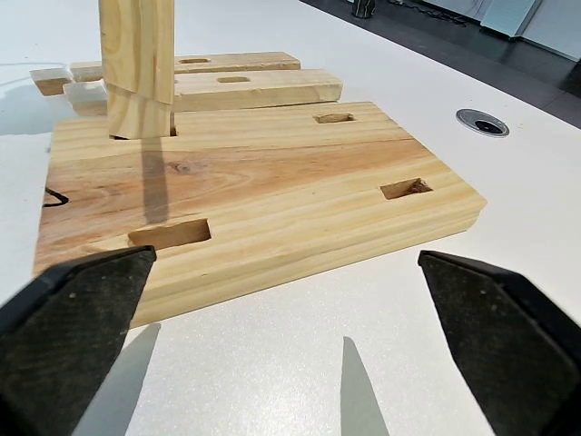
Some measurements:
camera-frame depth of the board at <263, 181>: 15.8 cm
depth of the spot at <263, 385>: 11.3 cm
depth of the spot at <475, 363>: 7.1 cm
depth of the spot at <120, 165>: 15.4 cm
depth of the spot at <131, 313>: 8.5 cm
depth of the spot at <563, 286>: 16.9 cm
